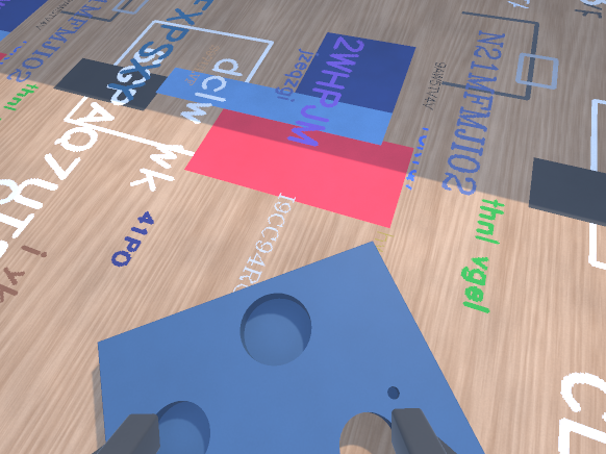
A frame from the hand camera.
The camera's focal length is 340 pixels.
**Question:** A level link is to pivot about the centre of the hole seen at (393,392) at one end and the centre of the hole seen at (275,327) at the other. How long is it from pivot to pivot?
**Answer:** around 6.0 cm

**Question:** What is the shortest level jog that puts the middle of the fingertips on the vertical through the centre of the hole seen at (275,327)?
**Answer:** around 4.2 cm

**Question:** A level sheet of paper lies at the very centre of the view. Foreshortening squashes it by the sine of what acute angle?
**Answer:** around 61 deg

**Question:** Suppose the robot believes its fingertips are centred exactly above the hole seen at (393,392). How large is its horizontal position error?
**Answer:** around 4.6 cm

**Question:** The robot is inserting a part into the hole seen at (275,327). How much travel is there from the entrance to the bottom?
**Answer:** around 0.9 cm

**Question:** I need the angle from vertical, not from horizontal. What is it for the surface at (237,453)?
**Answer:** around 90 deg

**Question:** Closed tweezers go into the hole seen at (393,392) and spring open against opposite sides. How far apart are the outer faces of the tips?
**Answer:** around 0.5 cm

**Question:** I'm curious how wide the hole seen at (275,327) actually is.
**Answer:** around 3.5 cm

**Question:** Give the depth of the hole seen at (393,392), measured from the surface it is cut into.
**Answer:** around 0.5 cm

